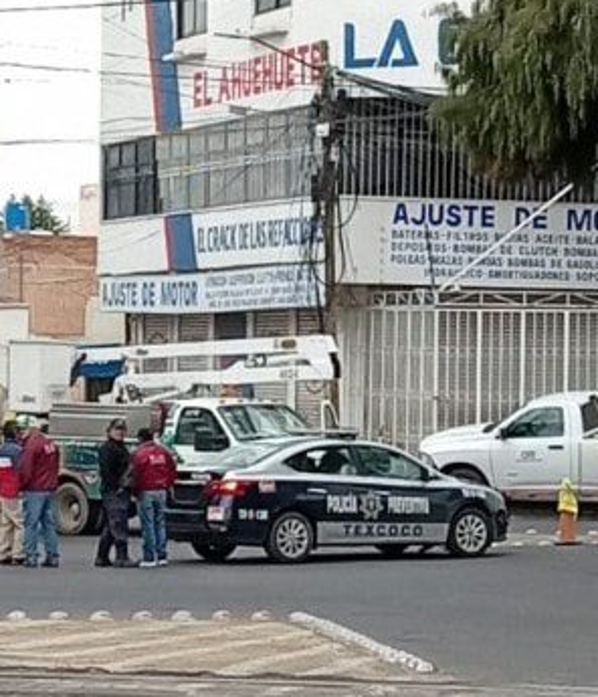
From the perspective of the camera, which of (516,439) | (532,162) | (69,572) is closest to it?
(532,162)

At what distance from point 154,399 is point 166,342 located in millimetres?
14790

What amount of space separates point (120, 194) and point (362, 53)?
31.3ft

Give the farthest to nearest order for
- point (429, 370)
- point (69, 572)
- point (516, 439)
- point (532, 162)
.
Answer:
point (429, 370) > point (516, 439) > point (69, 572) > point (532, 162)

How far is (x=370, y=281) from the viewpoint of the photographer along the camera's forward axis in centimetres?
4675

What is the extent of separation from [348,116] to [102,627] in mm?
27429

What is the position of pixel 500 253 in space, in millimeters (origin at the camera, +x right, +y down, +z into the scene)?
(3640, -1718, 47307)

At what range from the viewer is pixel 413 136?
4765 cm

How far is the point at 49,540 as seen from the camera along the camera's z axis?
2936 centimetres

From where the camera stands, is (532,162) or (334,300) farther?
(334,300)

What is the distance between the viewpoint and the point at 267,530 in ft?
97.2

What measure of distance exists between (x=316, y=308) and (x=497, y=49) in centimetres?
2310

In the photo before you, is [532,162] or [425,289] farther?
[425,289]

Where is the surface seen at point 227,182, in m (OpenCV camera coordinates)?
(-1.39, -3.20, 50.64)

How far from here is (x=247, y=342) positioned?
138ft

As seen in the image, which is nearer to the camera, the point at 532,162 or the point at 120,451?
the point at 532,162

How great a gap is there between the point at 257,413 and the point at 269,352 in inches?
244

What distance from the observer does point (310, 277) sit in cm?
4668

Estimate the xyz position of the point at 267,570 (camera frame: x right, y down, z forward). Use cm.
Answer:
(-33, 241, 2856)

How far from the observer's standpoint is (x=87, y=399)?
4805cm

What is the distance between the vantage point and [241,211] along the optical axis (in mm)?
49552

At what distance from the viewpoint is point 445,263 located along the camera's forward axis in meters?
47.1

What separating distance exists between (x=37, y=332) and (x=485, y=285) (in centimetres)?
3044
